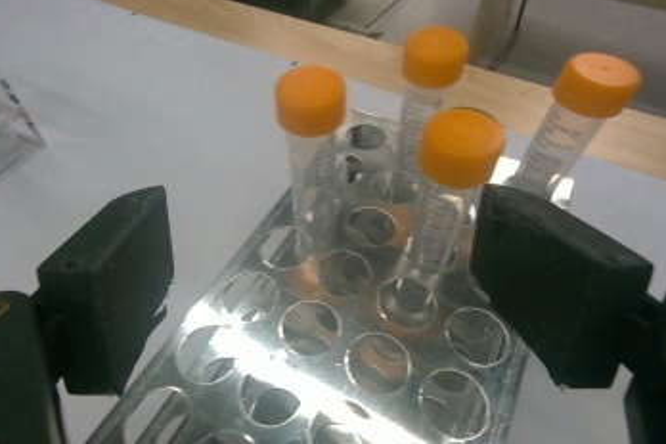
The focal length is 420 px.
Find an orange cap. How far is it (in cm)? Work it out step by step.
Position in the image: (598, 83)
Edge pixels: (583, 113), (612, 55)
Size in pixels = sqrt((612 - 583)^2 + (113 - 55)^2) = 65 px
Actual size: about 2.1 cm
Distance from the camera = focal length * actual size / size in pixels = 420 * 2.1 / 65 = 13.6 cm
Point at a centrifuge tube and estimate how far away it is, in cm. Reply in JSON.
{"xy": [464, 136], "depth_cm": 10.7}
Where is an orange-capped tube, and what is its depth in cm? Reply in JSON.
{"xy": [310, 87], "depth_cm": 11.9}
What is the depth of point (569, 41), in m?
1.657
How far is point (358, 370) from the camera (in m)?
0.126
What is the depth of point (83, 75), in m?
0.365
